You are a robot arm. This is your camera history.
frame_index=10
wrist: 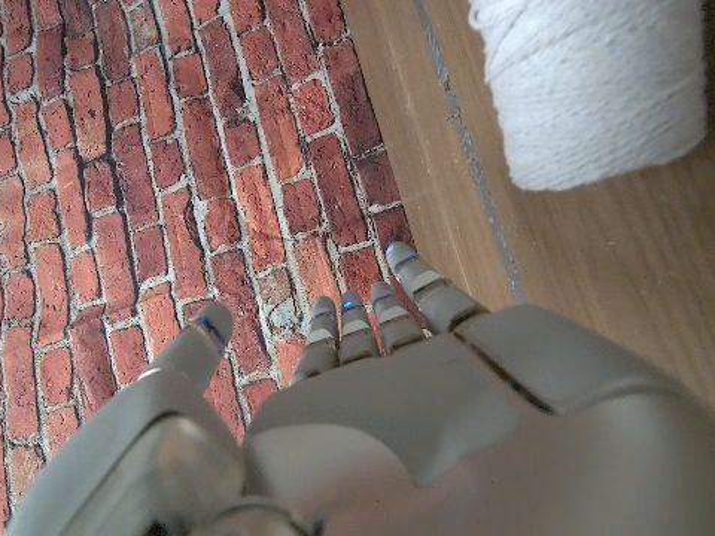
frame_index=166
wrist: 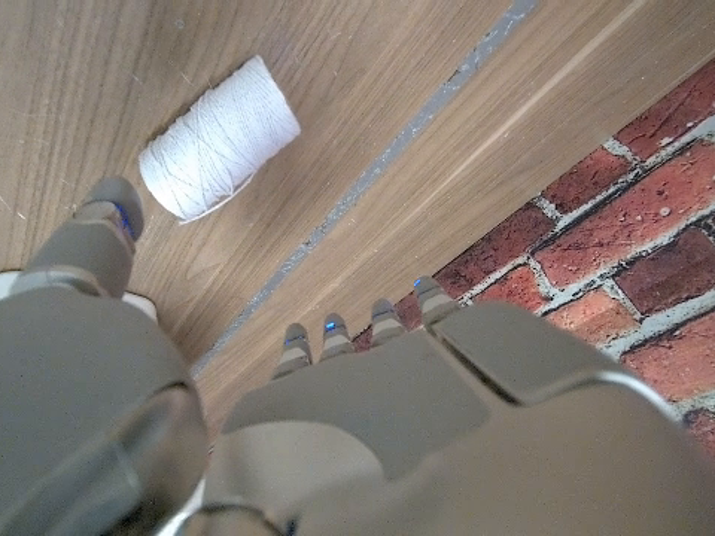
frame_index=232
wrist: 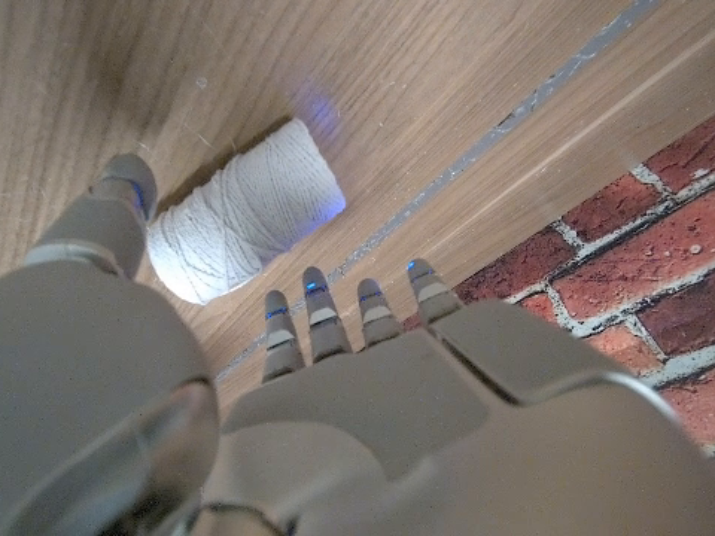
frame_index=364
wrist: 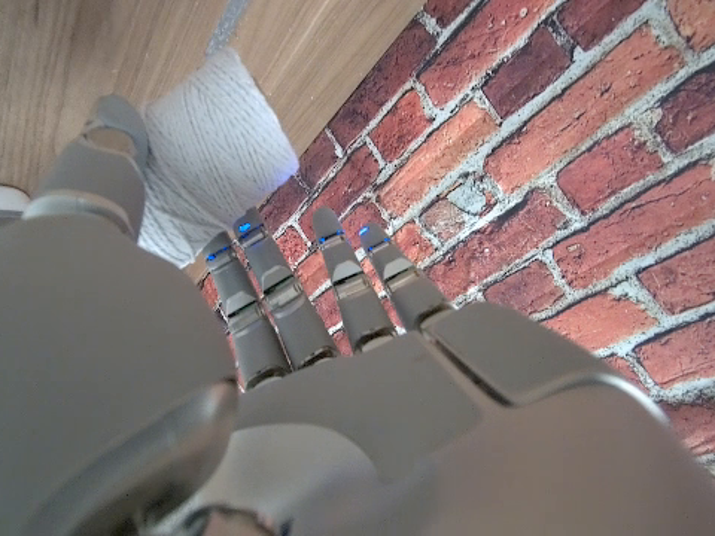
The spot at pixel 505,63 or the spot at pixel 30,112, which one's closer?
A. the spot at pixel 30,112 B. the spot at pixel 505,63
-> A
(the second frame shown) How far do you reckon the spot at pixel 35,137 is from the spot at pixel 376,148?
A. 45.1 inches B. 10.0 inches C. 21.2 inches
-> B
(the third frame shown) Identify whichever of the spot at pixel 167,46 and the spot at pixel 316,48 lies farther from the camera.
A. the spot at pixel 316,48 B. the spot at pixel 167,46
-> A
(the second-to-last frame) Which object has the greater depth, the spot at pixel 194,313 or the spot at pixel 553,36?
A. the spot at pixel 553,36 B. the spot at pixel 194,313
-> B
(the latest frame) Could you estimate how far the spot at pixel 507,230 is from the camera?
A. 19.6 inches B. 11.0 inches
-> A
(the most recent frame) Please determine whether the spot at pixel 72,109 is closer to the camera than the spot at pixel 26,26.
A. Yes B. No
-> B
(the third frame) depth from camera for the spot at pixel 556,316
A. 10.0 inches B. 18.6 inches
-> B
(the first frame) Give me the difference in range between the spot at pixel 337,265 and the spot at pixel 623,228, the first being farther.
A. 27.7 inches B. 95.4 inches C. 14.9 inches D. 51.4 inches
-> C
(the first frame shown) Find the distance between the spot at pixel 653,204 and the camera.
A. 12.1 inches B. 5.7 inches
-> B
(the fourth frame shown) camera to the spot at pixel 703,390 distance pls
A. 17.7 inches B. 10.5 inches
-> A
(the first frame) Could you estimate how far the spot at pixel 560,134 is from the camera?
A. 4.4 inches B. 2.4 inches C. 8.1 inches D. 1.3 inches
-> A
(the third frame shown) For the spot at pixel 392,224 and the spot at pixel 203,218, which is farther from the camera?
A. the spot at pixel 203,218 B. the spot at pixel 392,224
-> B
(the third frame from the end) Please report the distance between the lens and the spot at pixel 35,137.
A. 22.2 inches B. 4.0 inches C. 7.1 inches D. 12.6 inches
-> C
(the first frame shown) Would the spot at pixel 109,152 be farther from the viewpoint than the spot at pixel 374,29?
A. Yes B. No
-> A
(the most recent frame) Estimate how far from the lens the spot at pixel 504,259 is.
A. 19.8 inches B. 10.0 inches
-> A
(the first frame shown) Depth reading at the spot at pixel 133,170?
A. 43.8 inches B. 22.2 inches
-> B
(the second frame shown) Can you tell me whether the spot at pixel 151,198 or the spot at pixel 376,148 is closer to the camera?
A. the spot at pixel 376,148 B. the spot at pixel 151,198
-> B
